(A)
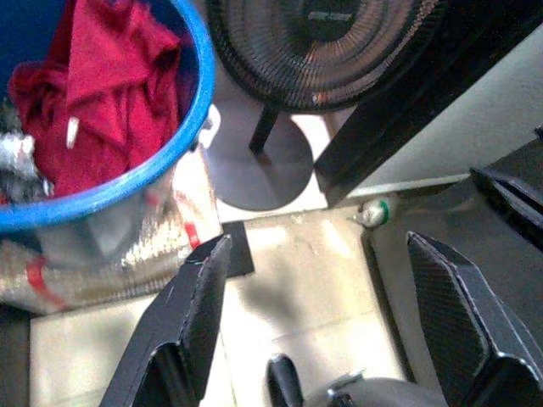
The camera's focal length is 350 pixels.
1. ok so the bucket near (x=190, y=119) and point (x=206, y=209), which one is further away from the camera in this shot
point (x=206, y=209)
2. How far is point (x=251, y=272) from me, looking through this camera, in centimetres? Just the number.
82.8
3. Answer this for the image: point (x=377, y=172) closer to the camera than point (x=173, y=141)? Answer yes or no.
no
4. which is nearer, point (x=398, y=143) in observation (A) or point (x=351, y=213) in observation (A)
point (x=398, y=143) in observation (A)
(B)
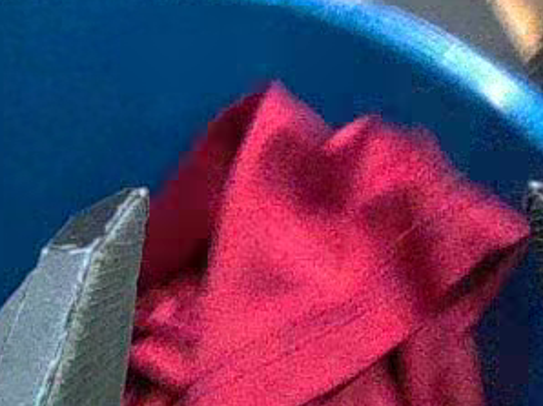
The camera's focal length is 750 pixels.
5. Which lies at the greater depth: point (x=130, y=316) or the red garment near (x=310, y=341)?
red garment near (x=310, y=341)
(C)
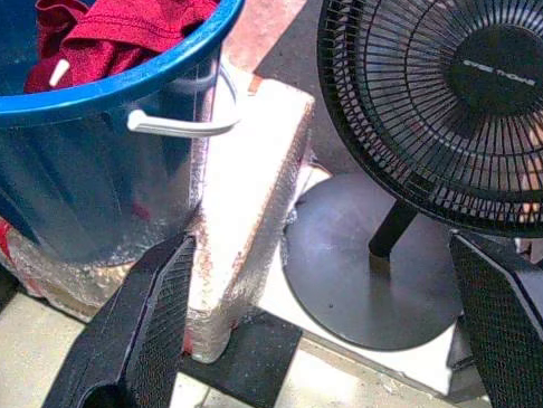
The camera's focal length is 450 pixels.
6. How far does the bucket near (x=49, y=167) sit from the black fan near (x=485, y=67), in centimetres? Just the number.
35.5
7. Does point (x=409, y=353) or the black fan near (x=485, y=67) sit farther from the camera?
point (x=409, y=353)
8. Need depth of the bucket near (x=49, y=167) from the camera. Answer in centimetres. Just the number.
31.1
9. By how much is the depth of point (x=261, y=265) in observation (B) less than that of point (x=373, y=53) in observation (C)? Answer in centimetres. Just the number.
20.5
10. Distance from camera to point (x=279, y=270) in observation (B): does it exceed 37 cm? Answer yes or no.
no
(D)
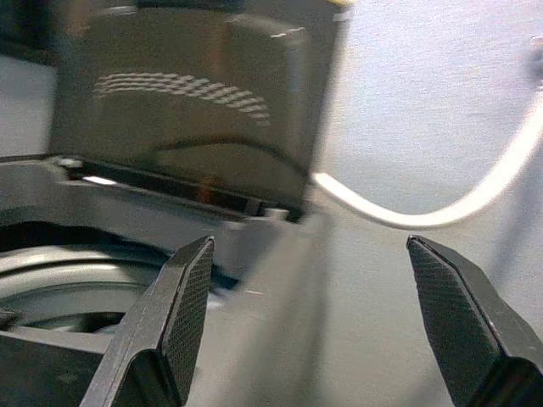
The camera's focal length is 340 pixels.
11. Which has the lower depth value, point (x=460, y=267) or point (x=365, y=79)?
point (x=460, y=267)
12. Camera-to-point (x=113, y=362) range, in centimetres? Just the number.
6.5
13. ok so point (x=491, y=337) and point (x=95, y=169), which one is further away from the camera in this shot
point (x=95, y=169)
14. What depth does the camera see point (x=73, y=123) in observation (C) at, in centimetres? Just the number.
26.6
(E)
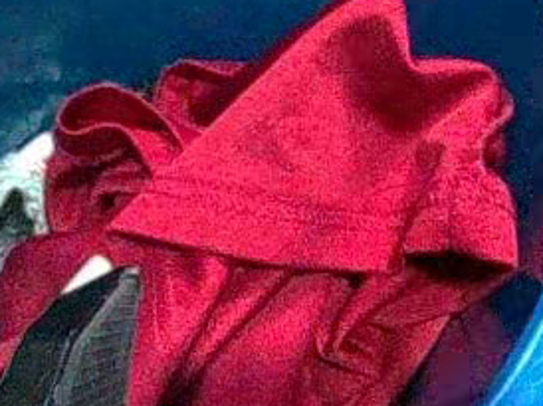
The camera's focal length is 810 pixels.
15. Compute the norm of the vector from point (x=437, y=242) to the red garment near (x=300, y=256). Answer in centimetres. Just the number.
4.4
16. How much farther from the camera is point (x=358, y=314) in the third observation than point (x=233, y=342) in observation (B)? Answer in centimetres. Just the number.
53.8
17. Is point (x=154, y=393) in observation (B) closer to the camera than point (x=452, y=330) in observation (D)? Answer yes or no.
no
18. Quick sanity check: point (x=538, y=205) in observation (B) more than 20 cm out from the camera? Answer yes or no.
no
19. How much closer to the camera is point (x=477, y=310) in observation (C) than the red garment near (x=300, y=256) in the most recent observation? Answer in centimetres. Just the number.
15.5
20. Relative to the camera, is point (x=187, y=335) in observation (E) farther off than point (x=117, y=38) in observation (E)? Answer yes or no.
no
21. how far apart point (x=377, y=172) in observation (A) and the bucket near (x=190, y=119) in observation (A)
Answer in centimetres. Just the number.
59.2
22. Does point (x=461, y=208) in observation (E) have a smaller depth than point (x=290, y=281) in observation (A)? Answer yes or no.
yes
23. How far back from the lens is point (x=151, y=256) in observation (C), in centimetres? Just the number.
9.6
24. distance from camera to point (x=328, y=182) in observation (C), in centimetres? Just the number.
88.2
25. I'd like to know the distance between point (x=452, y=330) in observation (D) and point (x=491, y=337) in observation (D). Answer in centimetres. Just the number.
1.5
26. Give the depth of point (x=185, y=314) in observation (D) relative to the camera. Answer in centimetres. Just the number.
8.2
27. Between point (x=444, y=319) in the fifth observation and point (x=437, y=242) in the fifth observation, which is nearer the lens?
point (x=437, y=242) in the fifth observation
